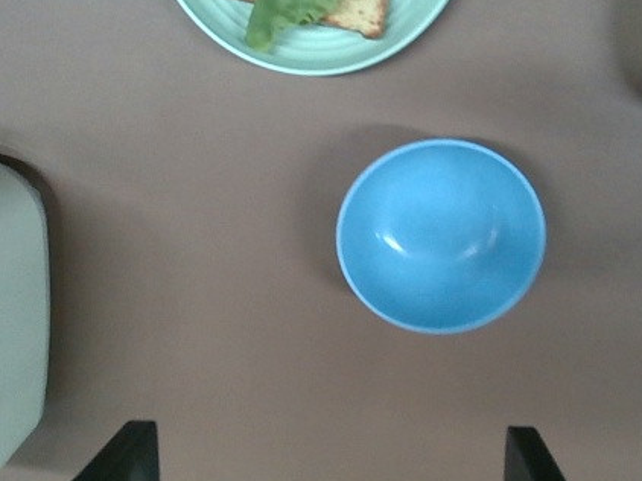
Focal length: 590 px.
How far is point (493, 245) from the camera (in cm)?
42.3
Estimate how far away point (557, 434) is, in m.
0.50
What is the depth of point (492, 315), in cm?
40.3
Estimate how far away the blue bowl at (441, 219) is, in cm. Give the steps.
Physical span ≈ 13.4 cm
Edge pixels: (369, 307), (511, 165)
Span in the image = √((511 − 369)² + (307 − 165)²) = 201 px
Depth = focal length × physical span ÷ span in the image = 590 × 13.4 ÷ 201 = 39.3 cm
